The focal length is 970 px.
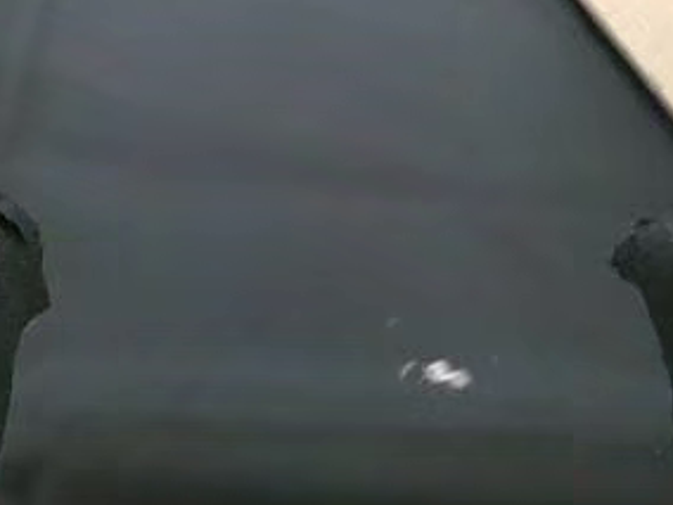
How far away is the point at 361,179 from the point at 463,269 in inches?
1.35

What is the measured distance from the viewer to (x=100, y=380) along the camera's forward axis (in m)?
0.184

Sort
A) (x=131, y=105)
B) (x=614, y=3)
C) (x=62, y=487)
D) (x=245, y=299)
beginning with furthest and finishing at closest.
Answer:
(x=614, y=3) → (x=131, y=105) → (x=245, y=299) → (x=62, y=487)

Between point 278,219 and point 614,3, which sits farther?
point 614,3

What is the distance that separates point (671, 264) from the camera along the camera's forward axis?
3.88 inches

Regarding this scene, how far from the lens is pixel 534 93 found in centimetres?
27.3

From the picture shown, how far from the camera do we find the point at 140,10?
274 mm

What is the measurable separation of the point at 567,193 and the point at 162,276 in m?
0.103

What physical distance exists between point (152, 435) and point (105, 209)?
0.189 feet

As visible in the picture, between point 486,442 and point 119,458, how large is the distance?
0.067m

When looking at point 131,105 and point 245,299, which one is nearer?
point 245,299

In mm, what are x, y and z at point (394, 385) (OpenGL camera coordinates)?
(11, -25, -194)

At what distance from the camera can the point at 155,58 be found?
0.848ft

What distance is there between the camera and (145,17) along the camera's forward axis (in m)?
0.272

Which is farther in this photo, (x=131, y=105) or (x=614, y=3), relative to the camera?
(x=614, y=3)

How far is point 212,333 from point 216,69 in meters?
0.091

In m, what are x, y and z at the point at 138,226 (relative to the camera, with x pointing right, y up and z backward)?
(-0.043, 0.006, -0.212)

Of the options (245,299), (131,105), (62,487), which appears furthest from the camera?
(131,105)

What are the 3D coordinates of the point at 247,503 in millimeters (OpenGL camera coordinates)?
(-15, -43, -173)

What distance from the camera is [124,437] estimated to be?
0.177 metres

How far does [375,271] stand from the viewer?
0.214 meters

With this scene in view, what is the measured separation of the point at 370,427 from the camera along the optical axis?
18.7 cm

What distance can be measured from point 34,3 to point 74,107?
0.050 metres
